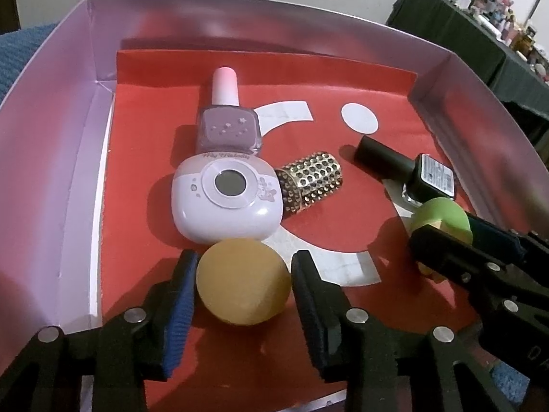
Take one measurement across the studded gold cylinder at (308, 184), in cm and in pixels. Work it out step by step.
True size ~ 2.3 cm
Endpoints: (298, 160), (316, 202)
Size in the image = sqrt((316 - 298)**2 + (202 - 160)**2) = 46 px
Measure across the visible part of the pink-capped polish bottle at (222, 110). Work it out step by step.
True size ~ 3.0 cm
Endpoints: (201, 110), (254, 111)
Size in the image = sqrt((254 - 201)**2 + (111 - 110)**2) = 53 px
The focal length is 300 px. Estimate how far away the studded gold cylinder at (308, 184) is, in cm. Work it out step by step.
Distance from the camera = focal length * true size / size in the image = 300 * 2.3 / 46 = 15.0 cm
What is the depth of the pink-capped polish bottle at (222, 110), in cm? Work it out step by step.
Distance from the camera = focal length * true size / size in the image = 300 * 3.0 / 53 = 17.0 cm
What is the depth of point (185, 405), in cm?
9.0
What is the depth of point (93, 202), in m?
0.136
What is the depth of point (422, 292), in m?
0.138
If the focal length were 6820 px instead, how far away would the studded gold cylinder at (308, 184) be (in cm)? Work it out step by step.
Distance from the camera = focal length * true size / size in the image = 6820 * 2.3 / 46 = 341.0 cm
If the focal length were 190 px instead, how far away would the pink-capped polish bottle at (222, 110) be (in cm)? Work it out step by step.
Distance from the camera = focal length * true size / size in the image = 190 * 3.0 / 53 = 10.8 cm
